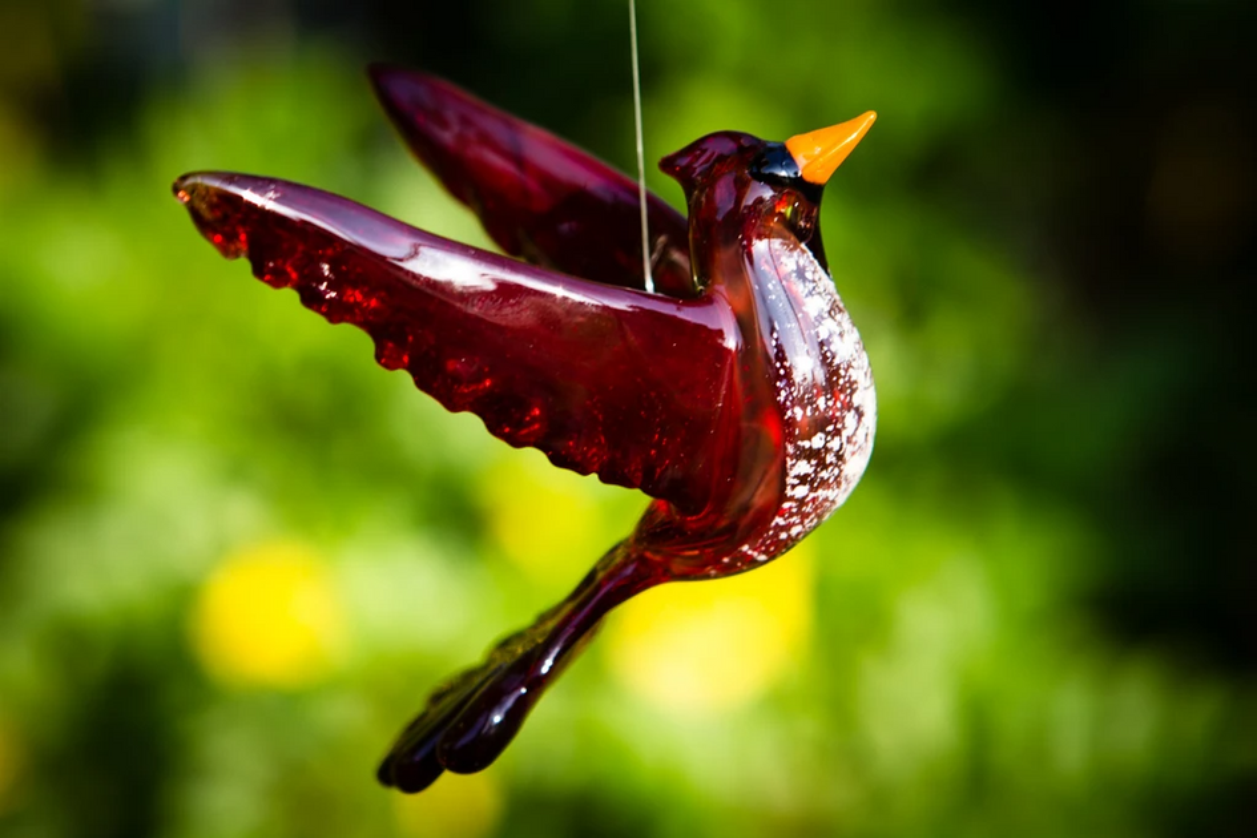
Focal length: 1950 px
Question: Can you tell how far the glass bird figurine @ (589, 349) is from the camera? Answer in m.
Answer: ~0.223 m

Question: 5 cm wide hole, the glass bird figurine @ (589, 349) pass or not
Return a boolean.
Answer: False

